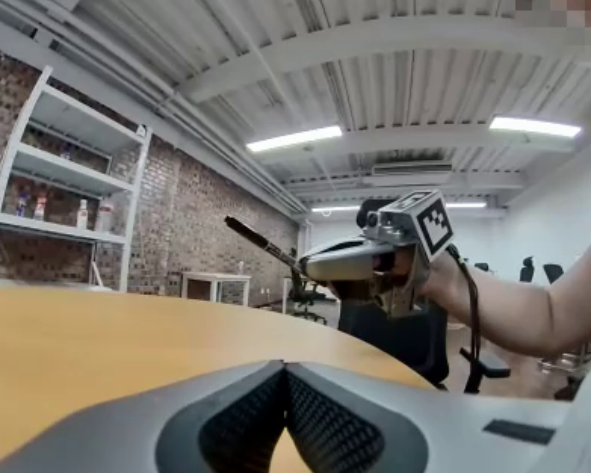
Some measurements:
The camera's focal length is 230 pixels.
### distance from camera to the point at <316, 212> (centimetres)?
507.6 cm

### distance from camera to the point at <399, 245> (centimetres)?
24.4 cm

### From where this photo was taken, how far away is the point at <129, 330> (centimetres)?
30.7 cm

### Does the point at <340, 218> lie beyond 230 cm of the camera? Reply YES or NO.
YES

